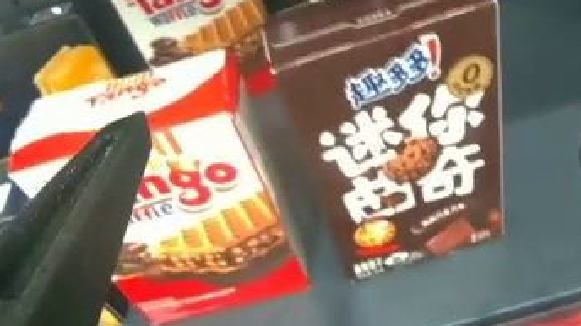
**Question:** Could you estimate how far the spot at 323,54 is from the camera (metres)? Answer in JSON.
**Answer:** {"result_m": 0.215}

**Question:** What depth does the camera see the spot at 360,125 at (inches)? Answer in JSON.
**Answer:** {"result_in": 9.4}

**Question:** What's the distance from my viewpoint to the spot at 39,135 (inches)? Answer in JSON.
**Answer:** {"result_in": 9.8}

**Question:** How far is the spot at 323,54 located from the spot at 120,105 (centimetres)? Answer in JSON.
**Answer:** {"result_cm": 9.4}

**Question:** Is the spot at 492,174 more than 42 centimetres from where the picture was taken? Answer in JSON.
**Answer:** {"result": false}

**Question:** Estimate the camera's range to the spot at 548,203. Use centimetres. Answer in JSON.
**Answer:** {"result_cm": 32.2}

